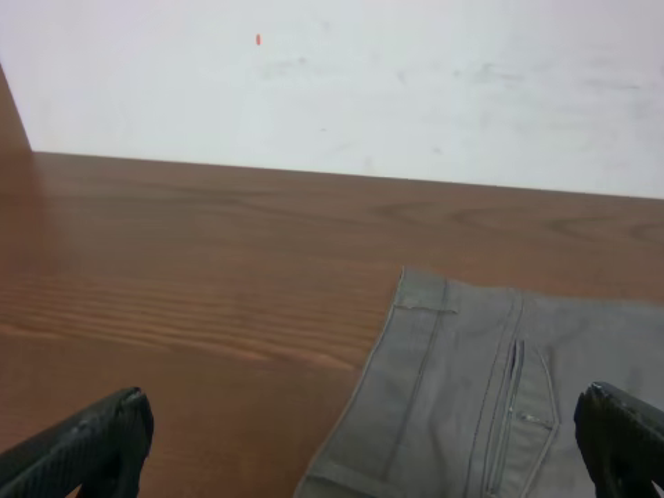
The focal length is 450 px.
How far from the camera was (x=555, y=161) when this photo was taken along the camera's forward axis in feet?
1.76

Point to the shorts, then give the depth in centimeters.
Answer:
[544, 401], 29.5 centimeters

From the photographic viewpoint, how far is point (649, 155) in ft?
1.69

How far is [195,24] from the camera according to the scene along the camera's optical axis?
1.748 feet

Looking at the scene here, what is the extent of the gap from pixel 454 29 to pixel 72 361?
0.48 m

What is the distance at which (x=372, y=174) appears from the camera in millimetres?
593

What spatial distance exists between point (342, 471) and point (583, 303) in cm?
26.0

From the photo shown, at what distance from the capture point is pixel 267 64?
541mm

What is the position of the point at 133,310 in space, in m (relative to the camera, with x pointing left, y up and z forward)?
(0.164, -0.051, 0.385)

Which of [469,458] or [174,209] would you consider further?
[174,209]

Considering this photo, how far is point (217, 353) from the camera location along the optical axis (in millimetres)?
342

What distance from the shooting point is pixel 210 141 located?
0.61m

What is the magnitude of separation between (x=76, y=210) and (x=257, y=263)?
247mm

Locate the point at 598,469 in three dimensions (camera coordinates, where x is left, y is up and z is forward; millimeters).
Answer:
(-52, -43, 83)

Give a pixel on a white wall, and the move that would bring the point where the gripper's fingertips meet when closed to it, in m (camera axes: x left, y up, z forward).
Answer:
(403, 83), offset (-0.078, 0.229, 0.429)

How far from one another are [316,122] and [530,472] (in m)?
0.45

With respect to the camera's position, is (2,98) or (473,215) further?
(2,98)

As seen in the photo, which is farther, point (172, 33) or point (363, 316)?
point (172, 33)

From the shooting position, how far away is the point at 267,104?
567 millimetres
